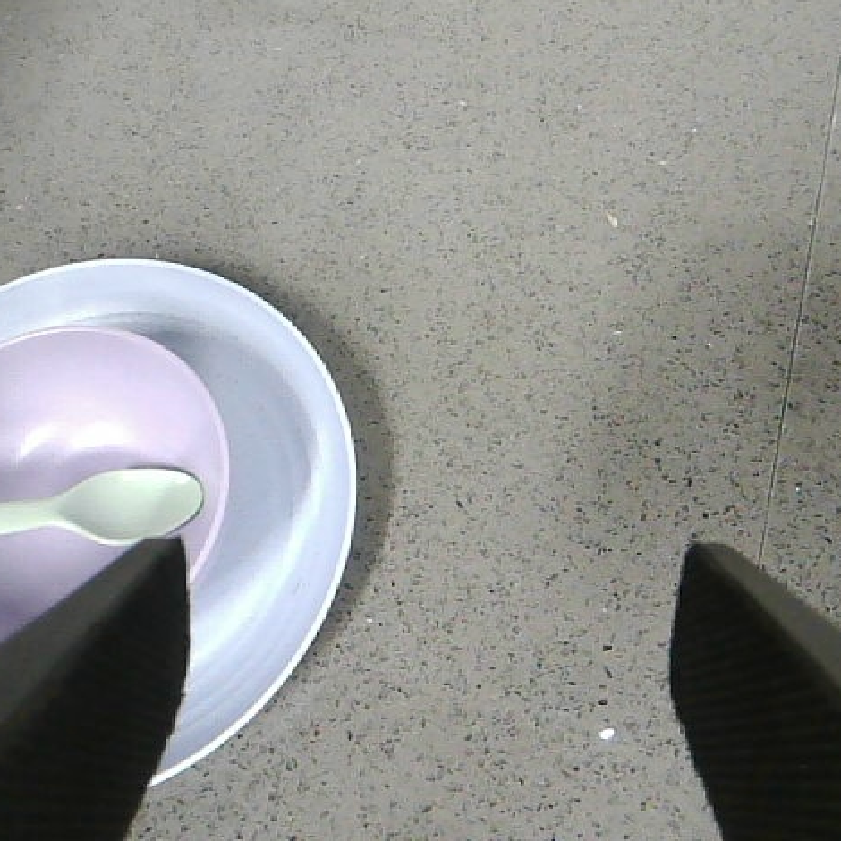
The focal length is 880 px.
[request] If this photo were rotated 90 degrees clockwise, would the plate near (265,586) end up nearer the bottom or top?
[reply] top
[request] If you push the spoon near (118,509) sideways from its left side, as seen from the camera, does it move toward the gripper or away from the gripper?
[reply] toward the gripper
